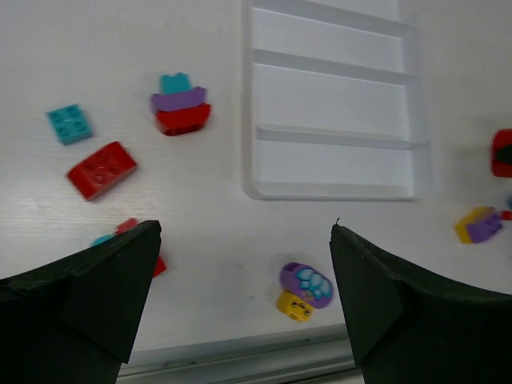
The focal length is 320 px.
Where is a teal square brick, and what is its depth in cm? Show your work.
Position in the image: (72, 128)
Edge pixels: (63, 107), (75, 142)
Size in pixels = √((75 - 63)² + (142 - 107)²) = 37 px
Actual size ≈ 3.6 cm
Depth = focal length × actual size / size in pixels = 320 × 3.6 / 37 = 31.1 cm
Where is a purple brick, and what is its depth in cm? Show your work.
Position in the image: (189, 99)
Edge pixels: (152, 104), (205, 95)
Size in pixels = √((205 - 152)² + (104 - 95)²) = 54 px
Actual size ≈ 5.8 cm
Depth = focal length × actual size / size in pixels = 320 × 5.8 / 54 = 34.4 cm
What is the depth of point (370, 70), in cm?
44.0
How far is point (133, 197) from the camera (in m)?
0.345
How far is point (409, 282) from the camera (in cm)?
7.9
